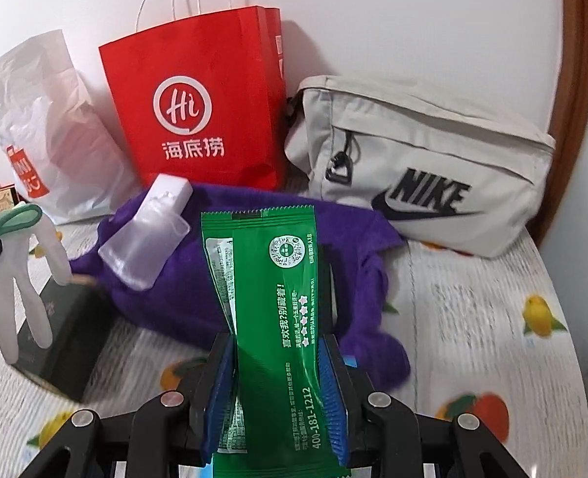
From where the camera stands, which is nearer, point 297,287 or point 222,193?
point 297,287

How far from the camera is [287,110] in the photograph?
427mm

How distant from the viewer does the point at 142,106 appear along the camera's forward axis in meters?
0.35

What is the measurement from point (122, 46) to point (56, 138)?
0.16 meters

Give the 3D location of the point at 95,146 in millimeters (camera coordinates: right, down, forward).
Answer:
(-301, -150, 378)

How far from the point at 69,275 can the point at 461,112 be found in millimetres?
440

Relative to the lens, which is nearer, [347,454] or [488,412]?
[347,454]

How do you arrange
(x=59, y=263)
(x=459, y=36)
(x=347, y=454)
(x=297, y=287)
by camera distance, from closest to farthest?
(x=347, y=454) → (x=297, y=287) → (x=59, y=263) → (x=459, y=36)

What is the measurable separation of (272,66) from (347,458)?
0.39 m

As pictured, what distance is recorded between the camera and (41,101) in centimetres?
27.4

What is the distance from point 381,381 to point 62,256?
0.29m

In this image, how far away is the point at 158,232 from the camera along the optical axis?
34.6cm

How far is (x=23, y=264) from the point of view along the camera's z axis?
0.15 m

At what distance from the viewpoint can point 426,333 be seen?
269 millimetres

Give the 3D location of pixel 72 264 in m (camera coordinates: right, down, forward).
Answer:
(-0.269, 0.025, 0.295)

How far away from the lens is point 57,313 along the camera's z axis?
0.22 m

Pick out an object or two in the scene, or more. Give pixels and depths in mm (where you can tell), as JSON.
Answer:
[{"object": "clear spray bottle", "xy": [152, 236]}, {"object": "grey pouch", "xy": [417, 163], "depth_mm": 310}, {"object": "worktop", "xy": [490, 324], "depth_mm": 271}, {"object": "green sachet", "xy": [270, 305], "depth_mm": 120}, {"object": "white glove", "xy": [10, 285]}]

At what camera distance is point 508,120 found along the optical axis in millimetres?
280
